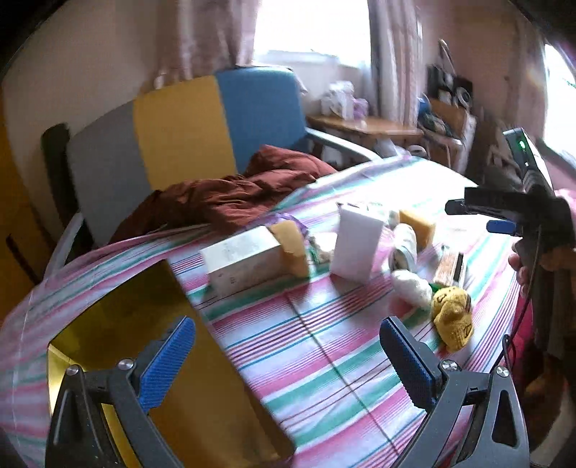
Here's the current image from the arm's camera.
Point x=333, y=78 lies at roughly 1.12 meters from the camera.
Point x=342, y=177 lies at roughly 0.51 meters from the camera.
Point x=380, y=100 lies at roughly 1.24 meters from the camera.
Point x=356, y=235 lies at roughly 0.26 meters from the camera.
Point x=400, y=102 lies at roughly 1.15 meters from the camera.
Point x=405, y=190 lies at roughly 0.49 meters from the camera.
